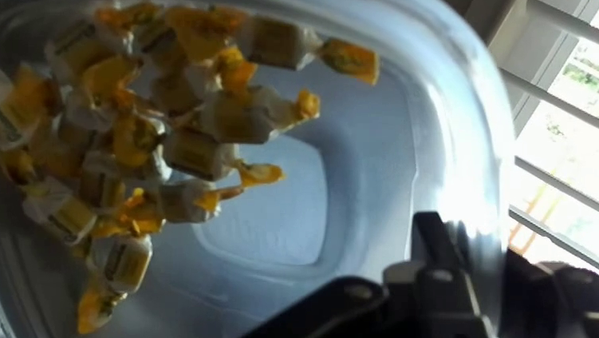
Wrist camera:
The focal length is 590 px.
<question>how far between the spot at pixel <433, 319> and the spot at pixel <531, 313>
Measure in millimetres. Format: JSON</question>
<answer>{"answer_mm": 19}</answer>
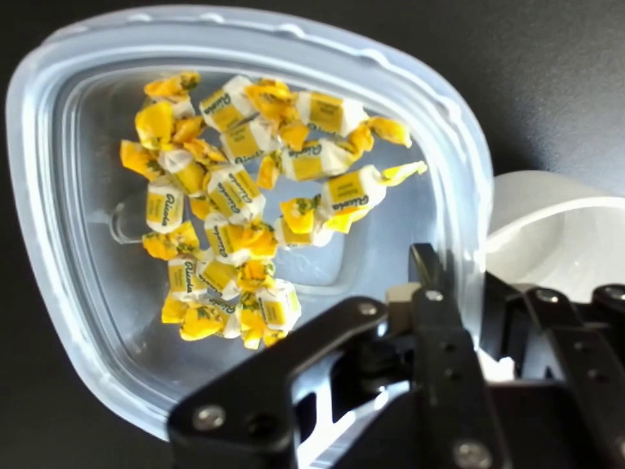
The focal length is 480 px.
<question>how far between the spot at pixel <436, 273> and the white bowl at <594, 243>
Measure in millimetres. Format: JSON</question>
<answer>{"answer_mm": 222}</answer>
